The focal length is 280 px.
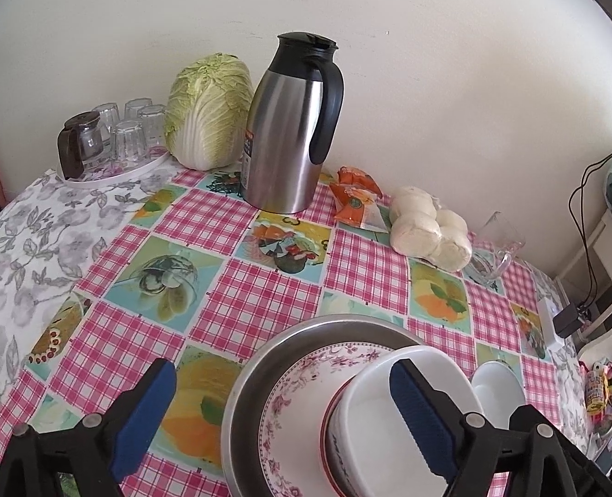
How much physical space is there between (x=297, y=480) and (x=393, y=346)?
154 mm

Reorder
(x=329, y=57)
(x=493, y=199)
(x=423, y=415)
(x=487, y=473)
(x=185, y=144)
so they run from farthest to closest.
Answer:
(x=493, y=199) → (x=185, y=144) → (x=329, y=57) → (x=423, y=415) → (x=487, y=473)

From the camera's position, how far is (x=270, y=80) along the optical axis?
331 mm

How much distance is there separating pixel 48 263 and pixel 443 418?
45.1 cm

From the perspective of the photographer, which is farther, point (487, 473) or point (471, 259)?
point (471, 259)

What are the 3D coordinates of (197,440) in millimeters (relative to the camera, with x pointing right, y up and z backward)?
(-94, -169, -194)

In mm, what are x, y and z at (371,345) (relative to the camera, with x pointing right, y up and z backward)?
(63, -90, -250)

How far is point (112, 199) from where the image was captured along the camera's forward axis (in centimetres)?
38.9

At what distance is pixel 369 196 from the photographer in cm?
46.6

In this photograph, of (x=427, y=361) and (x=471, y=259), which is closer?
(x=427, y=361)

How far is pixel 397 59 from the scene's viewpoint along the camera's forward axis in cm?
42.4

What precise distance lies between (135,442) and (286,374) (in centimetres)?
16.8

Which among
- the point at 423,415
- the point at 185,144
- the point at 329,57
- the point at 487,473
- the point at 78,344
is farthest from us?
the point at 185,144

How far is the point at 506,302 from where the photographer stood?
17.24 inches

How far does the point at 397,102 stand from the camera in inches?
18.97

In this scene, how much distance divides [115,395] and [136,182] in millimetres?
372

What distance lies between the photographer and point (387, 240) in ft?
1.52

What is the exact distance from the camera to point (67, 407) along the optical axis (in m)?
0.17

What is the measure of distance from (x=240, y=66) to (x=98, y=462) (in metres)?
0.47

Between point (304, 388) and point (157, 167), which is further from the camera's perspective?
point (157, 167)

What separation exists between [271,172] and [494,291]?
0.46 m

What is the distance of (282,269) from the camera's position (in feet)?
1.18

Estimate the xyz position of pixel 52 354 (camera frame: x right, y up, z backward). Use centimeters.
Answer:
(-27.5, -10.6, -19.8)
